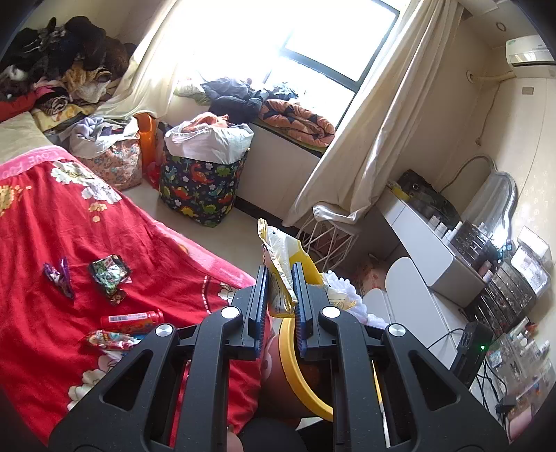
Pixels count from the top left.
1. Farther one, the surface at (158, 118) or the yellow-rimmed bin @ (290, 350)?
the surface at (158, 118)
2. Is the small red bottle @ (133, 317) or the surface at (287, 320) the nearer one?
the small red bottle @ (133, 317)
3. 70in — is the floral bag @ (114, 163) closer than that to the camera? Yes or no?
yes
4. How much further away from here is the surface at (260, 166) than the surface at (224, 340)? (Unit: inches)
about 55.4in
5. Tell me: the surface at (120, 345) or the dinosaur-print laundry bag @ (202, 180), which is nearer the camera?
the surface at (120, 345)
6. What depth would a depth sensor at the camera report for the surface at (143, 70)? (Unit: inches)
about 40.1in
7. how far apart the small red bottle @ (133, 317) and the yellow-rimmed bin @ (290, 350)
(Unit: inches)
about 8.7in
